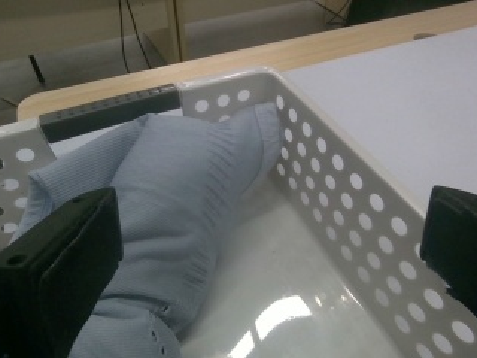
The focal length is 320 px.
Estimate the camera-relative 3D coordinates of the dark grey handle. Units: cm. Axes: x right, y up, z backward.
[-9.3, 3.1, -17.6]

